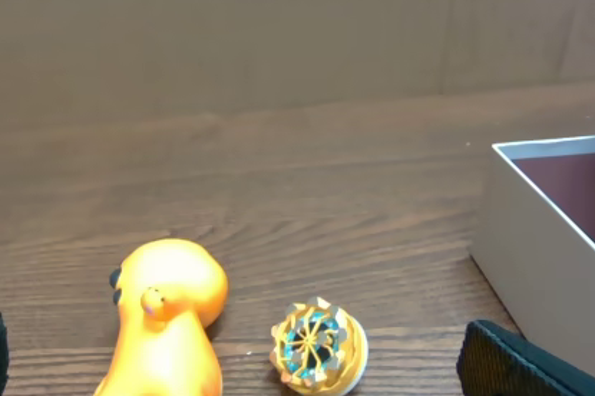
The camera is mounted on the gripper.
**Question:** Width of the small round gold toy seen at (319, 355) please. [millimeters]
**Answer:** 51 mm

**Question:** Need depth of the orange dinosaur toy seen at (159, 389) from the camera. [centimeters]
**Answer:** 20.3 cm

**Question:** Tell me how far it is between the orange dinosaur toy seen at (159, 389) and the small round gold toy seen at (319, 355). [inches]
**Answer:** 3.5 in

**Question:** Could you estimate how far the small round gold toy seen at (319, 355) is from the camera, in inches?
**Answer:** 9.7 in

